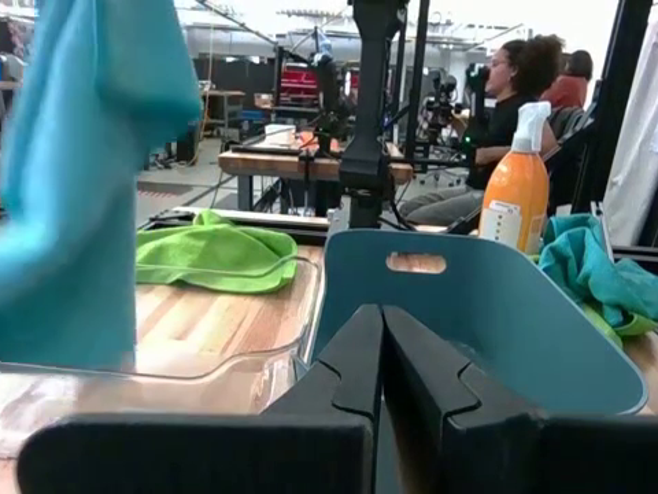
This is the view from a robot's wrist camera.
- depth of the spot at [167, 272]: 601mm
- the spot at [521, 210] camera distance: 553mm
- depth at the spot at [165, 220]: 807mm
- which nearer the spot at [340, 356] vs the spot at [573, 236]: the spot at [340, 356]
- distance from camera to the spot at [343, 365]: 73mm
- point-to-point distance the spot at [487, 400]–the spot at [521, 210]: 544mm
